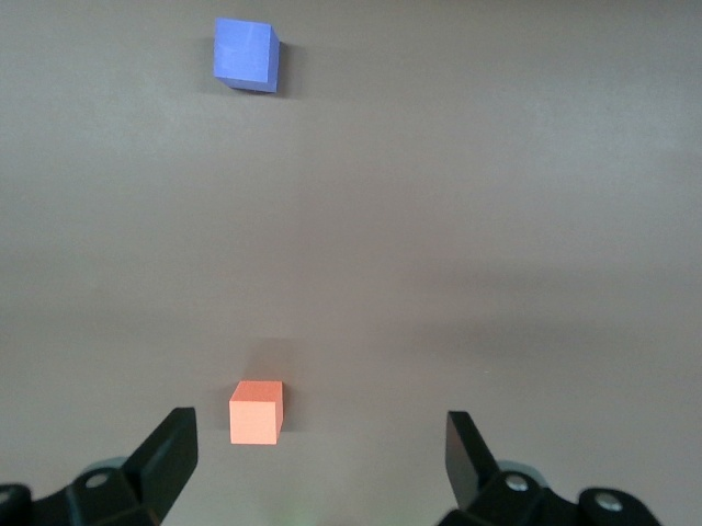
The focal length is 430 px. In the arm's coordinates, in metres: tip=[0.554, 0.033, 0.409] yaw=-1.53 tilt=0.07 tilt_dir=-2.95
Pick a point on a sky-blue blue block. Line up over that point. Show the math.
Sky-blue blue block: at (247, 46)
Where the gripper would land: (339, 251)
Gap right in the picture ≈ -0.095 m
Gap up in the picture ≈ 0.239 m
Picture right, in the arm's axes = (cos(yaw), sin(yaw)) = (cos(-1.53), sin(-1.53)) = (0.041, -0.999)
Picture up, in the arm's axes = (-sin(yaw), cos(yaw)) = (0.999, 0.041)
Move = gap right × picture right + gap up × picture up = -0.095 × (0.041, -0.999) + 0.239 × (0.999, 0.041) = (0.235, 0.105) m
Target = tip + move = (0.554, 0.033) + (0.235, 0.105) = (0.789, 0.138) m
Length of the move = √(0.235² + 0.105²) = 0.257 m
Already lined up (within 0.02 m)? 0.257 ≥ 0.02, so no
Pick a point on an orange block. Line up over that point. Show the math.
Orange block: at (257, 400)
Where the gripper would land: (339, 251)
Gap right in the picture ≈ -0.111 m
Gap up in the picture ≈ -0.188 m
Picture right, in the arm's axes = (cos(yaw), sin(yaw)) = (cos(-1.53), sin(-1.53)) = (0.041, -0.999)
Picture up, in the arm's axes = (-sin(yaw), cos(yaw)) = (0.999, 0.041)
Move = gap right × picture right + gap up × picture up = -0.111 × (0.041, -0.999) + (-0.188) × (0.999, 0.041) = (-0.192, 0.103) m
Target = tip + move = (0.554, 0.033) + (-0.192, 0.103) = (0.362, 0.136) m
Length of the move = √((-0.192)² + 0.103²) = 0.218 m
Already lined up (within 0.02 m)? 0.218 ≥ 0.02, so no
